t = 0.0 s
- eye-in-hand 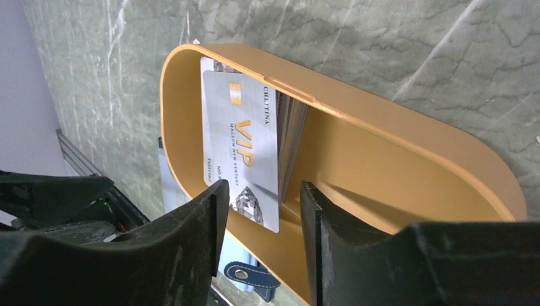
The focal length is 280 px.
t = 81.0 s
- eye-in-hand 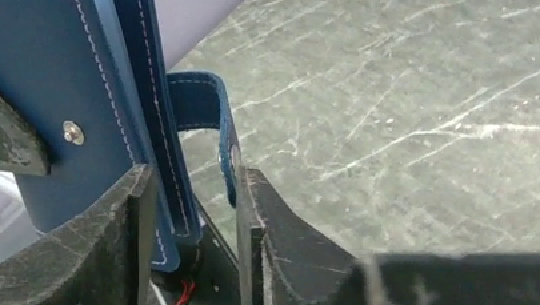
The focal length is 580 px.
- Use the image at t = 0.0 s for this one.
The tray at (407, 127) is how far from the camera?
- 9.6 centimetres
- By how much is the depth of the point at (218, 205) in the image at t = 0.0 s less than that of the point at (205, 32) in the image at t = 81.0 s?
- 68.7 centimetres
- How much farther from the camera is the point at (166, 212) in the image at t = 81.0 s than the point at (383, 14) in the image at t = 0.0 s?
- 6.7 centimetres
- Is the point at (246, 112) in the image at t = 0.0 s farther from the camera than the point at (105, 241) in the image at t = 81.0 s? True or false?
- true
